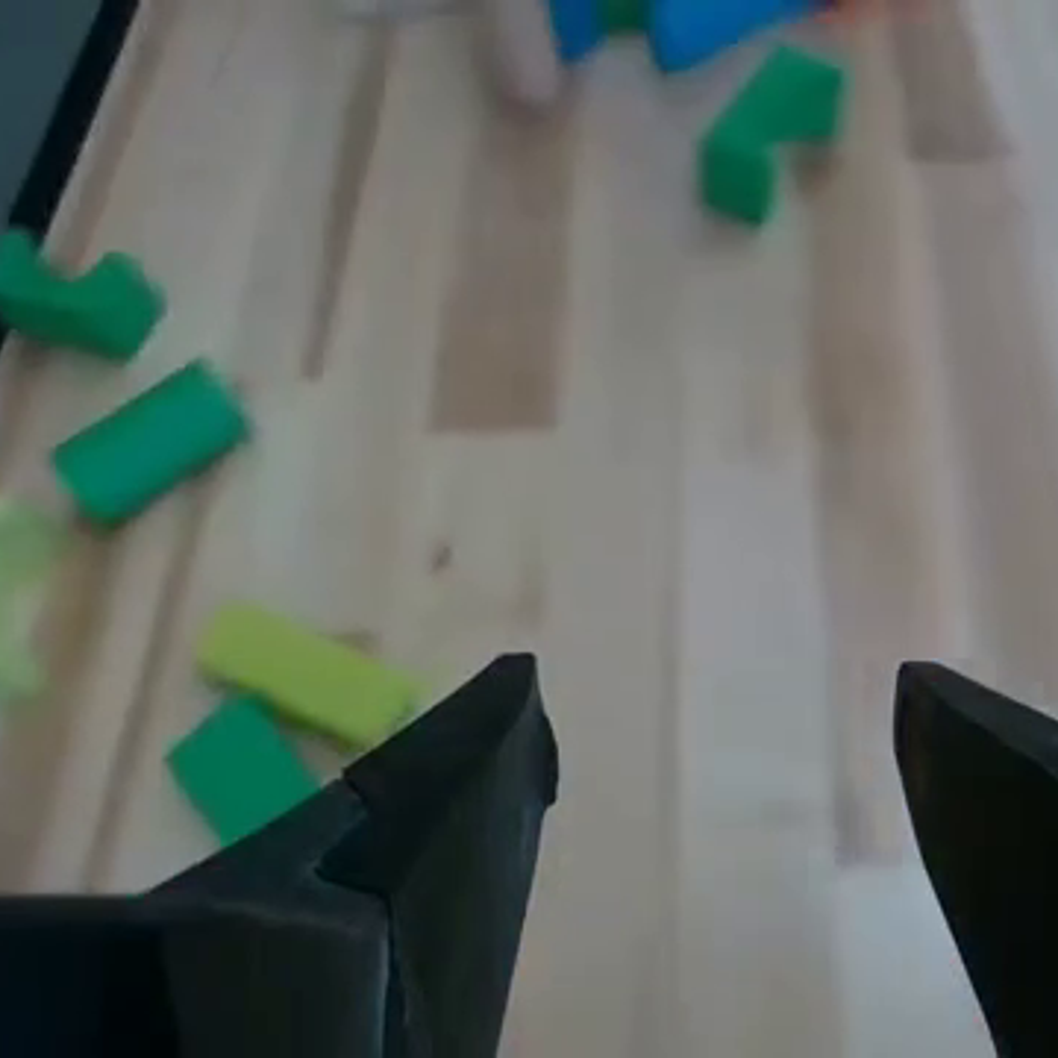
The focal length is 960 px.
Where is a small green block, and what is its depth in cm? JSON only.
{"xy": [733, 163], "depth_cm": 34.5}
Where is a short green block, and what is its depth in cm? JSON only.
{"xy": [95, 312], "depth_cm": 34.8}
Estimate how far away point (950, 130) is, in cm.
37.3
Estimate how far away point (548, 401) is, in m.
0.338
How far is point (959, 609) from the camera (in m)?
0.287
